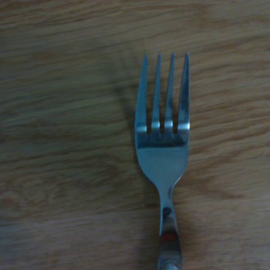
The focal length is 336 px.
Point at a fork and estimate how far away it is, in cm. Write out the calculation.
Pixel: (162, 152)
Edges: (138, 161), (187, 161)
Span in the image = 187 − 138 = 49 px
Actual span ≈ 2.3 cm
Distance from the camera = focal length × actual span / span in the image = 336 × 2.3 / 49 = 15.8 cm
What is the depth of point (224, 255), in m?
0.168
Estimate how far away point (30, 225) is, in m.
0.171
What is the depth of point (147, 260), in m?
0.168
